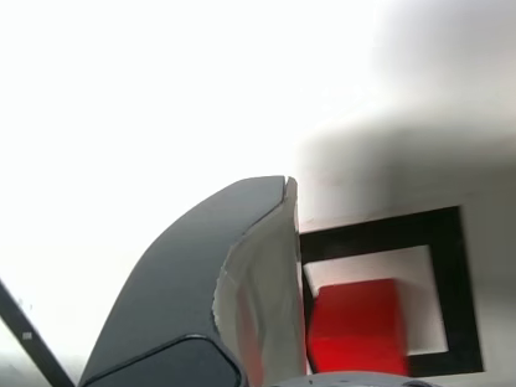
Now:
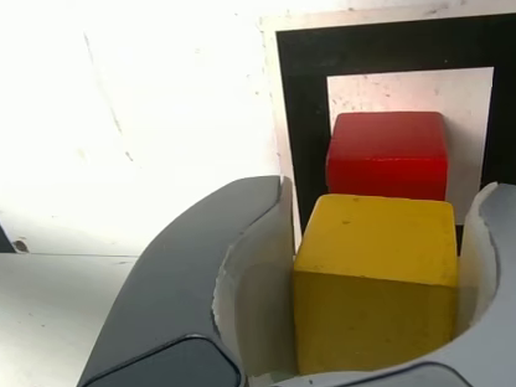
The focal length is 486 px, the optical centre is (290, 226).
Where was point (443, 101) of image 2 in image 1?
[394, 271]
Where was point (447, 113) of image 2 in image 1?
[399, 279]
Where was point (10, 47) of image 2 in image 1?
[73, 268]
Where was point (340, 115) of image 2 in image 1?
[321, 287]
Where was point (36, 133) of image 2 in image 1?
[97, 320]
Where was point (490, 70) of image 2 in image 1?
[425, 246]
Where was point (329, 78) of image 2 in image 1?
[305, 265]
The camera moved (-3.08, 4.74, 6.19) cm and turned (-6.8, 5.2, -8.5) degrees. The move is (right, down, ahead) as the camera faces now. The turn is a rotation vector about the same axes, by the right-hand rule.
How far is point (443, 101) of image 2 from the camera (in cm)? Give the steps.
In image 1: (394, 271)
Lens distortion: small
Without the rotation = (394, 271) rotated by (6.8, -5.2, 8.5) degrees = (345, 224)
Shift in y = 224 - 101 = 123 px
Pixels from centre = 224 - 226 = -2 px
Depth = (focal length × move down - pixels from centre × move ahead) / shift = (486 × 4.74 - (-2) × 6.19) / 123 = (2303.64 - (-12.38)) / 123 = 2316.02 / 123 = 18.8 cm
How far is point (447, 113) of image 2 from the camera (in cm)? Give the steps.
In image 1: (399, 279)
Lens distortion: small
Without the rotation = (399, 279) rotated by (6.8, -5.2, 8.5) degrees = (348, 233)
Shift in y = 233 - 113 = 120 px
Pixels from centre = 233 - 226 = 7 px
Depth = (focal length × move down - pixels from centre × move ahead) / shift = (486 × 4.74 - 7 × 6.19) / 120 = (2303.64 - 43.33) / 120 = 2260.31 / 120 = 18.8 cm
